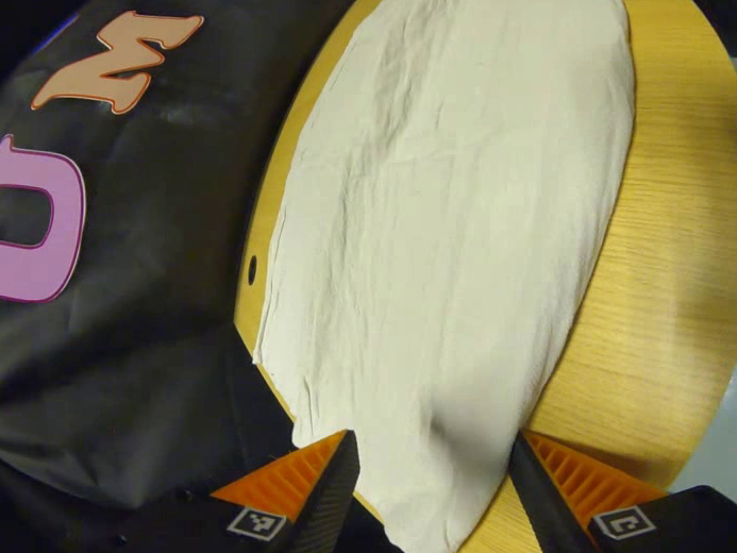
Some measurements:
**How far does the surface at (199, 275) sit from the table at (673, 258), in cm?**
about 67.1 cm

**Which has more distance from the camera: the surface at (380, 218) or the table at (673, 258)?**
the surface at (380, 218)

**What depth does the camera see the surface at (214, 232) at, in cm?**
about 60.6 cm

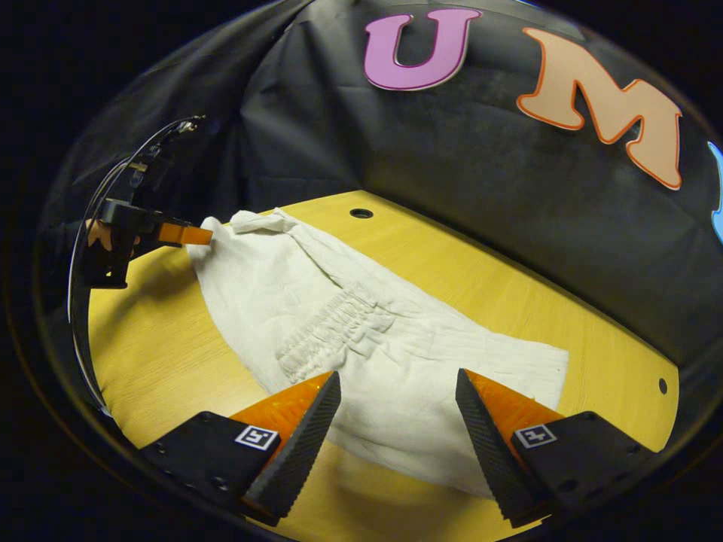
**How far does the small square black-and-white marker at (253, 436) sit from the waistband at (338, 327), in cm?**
about 12.3 cm

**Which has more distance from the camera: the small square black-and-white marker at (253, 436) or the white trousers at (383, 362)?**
the white trousers

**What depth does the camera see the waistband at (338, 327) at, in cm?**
about 18.1 cm

